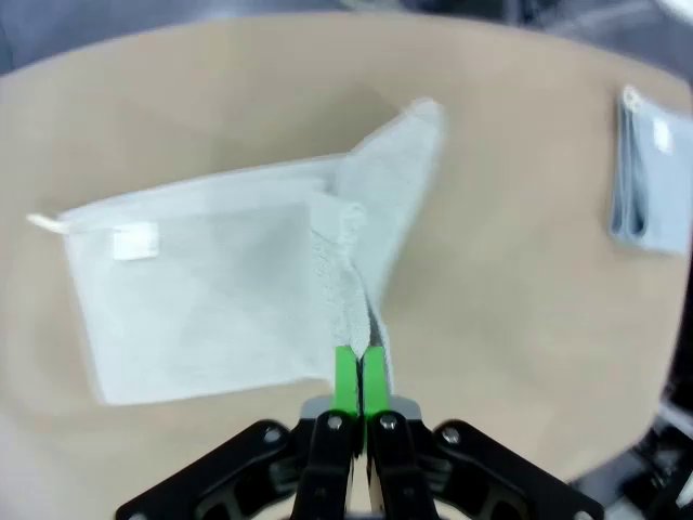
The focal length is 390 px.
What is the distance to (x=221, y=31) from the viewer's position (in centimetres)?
24.3

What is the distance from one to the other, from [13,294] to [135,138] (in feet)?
0.59

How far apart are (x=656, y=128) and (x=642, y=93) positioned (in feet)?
0.15

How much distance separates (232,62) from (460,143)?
0.623ft

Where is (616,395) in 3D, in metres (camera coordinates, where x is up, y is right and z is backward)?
(-0.181, 0.381, -0.444)

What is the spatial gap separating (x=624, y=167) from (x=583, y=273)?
0.12m

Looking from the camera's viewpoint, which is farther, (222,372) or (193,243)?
(222,372)

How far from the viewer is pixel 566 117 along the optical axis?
31.7cm

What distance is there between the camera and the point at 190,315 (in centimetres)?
29.3

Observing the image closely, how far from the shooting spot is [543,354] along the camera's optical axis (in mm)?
383

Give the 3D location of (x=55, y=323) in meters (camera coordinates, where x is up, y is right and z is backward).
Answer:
(-0.047, -0.250, -0.269)

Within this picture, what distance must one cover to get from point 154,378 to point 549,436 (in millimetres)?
459

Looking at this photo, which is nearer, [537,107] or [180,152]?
[180,152]

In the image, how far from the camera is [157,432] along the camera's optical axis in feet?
1.03

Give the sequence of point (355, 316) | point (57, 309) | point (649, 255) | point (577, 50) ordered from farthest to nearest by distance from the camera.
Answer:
1. point (649, 255)
2. point (577, 50)
3. point (57, 309)
4. point (355, 316)

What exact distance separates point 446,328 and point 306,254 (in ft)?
0.47

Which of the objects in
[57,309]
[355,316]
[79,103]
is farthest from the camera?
[57,309]

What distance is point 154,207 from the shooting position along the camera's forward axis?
26.6cm

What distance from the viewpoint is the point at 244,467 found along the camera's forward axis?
0.284ft

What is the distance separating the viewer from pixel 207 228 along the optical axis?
279 millimetres

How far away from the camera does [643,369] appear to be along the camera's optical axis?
1.468 ft

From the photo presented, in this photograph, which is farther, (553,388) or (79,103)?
(553,388)

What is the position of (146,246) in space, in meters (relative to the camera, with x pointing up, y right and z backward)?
(0.016, -0.152, -0.272)
